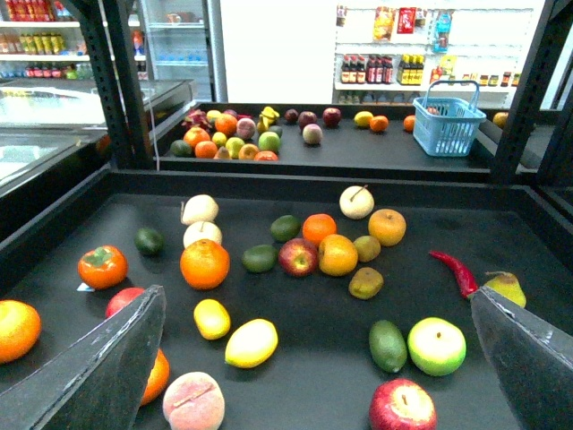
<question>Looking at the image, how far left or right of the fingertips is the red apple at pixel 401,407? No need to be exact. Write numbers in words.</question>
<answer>fourteen centimetres right</answer>
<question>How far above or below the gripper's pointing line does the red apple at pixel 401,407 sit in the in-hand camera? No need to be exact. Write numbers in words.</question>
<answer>thirty-six centimetres down</answer>
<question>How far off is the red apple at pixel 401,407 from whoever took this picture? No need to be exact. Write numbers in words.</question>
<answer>forty-five centimetres</answer>
